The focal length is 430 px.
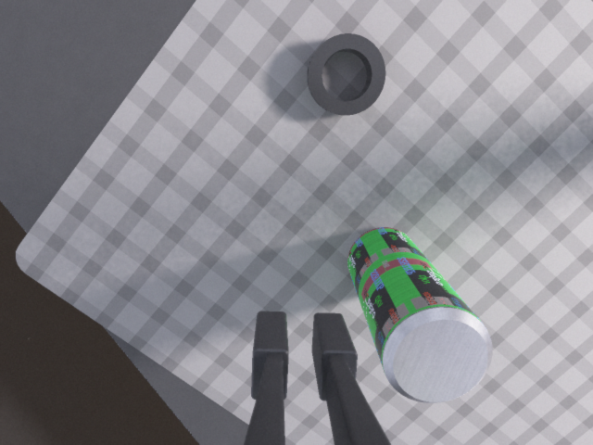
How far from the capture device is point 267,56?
0.287 meters

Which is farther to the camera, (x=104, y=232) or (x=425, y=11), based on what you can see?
(x=104, y=232)

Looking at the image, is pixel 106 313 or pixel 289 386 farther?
pixel 289 386

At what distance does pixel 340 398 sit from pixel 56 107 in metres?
0.290

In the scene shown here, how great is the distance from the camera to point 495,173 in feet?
1.027

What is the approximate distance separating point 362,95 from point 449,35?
7.4cm

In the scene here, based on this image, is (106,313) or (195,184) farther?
(106,313)

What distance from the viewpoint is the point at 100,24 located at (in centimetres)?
28.0

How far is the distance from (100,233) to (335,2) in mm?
233

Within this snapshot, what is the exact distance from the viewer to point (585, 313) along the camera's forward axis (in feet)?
1.139

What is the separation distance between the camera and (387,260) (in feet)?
0.856

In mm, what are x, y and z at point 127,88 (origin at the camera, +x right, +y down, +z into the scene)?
(-115, -91, 291)

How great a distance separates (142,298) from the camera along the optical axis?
0.336 m

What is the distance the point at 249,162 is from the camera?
307 mm

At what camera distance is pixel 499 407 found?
37.2 centimetres

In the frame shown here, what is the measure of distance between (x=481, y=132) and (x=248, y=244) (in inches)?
7.38

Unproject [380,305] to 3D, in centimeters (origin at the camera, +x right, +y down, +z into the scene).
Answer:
(4.5, 4.4, 22.7)

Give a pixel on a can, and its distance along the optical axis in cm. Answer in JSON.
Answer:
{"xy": [417, 320], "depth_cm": 19.7}
